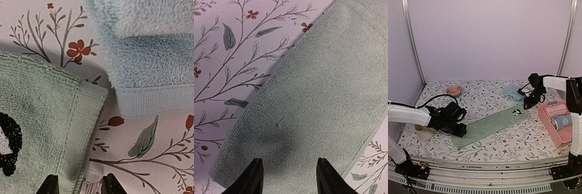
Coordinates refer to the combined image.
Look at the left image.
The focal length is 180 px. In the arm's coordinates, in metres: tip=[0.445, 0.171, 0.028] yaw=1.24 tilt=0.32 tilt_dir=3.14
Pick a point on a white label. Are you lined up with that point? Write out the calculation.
White label: at (88, 190)
Spot straight below the gripper: (81, 173)
Error right in the picture ≈ 0.003 m
Error up in the picture ≈ -0.021 m
Picture right, in the arm's axes = (cos(yaw), sin(yaw)) = (cos(1.24), sin(1.24)) = (0.325, 0.946)
Picture up, in the arm's axes = (-sin(yaw), cos(yaw)) = (-0.946, 0.325)
Move = error right · picture right + error up · picture up = 0.003 · (0.325, 0.946) + (-0.021) · (-0.946, 0.325) = (0.021, -0.004) m
Target = tip + move = (0.445, 0.171) + (0.021, -0.004) = (0.466, 0.167) m
Distance to move = √(0.021² + (-0.004)²) = 0.021 m
Lined up (within 0.02 m)? 0.021 ≥ 0.02, so no
